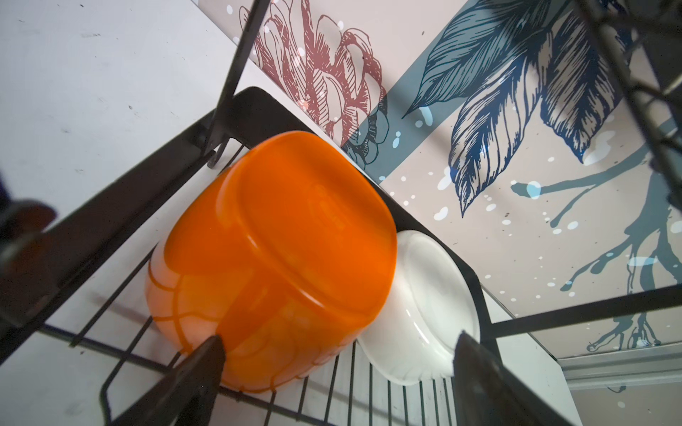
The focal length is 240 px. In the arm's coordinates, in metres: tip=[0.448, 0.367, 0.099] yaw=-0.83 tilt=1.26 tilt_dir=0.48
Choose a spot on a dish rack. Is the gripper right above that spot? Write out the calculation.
Dish rack: at (93, 237)
Where the gripper would land: (332, 348)
Offset right in the image ≈ -0.090 m
Offset up in the image ≈ 0.028 m
Image right, in the arm's axes = (cos(yaw), sin(yaw)) = (cos(-0.83), sin(-0.83)) = (0.675, -0.738)
Image up, in the arm's axes = (-sin(yaw), cos(yaw)) = (0.738, 0.675)
Move = offset right × image right + offset up × image up = -0.090 × (0.675, -0.738) + 0.028 × (0.738, 0.675) = (-0.040, 0.085) m
Target = tip + move = (0.448, 0.367) + (-0.040, 0.085) = (0.408, 0.452) m
Distance to move = √((-0.040)² + 0.085²) = 0.094 m
Lined up (within 0.02 m)? 0.094 ≥ 0.02, so no
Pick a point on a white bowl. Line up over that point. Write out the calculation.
White bowl: at (408, 342)
Where the gripper would land: (332, 348)
Offset right in the image ≈ 0.081 m
Offset up in the image ≈ 0.017 m
Image right, in the arm's axes = (cos(yaw), sin(yaw)) = (cos(-0.83), sin(-0.83)) = (0.675, -0.738)
Image up, in the arm's axes = (-sin(yaw), cos(yaw)) = (0.738, 0.675)
Move = offset right × image right + offset up × image up = 0.081 × (0.675, -0.738) + 0.017 × (0.738, 0.675) = (0.067, -0.048) m
Target = tip + move = (0.448, 0.367) + (0.067, -0.048) = (0.515, 0.319) m
Distance to move = √(0.067² + (-0.048)²) = 0.082 m
Lined up to begin with (within 0.02 m)? 0.082 ≥ 0.02, so no
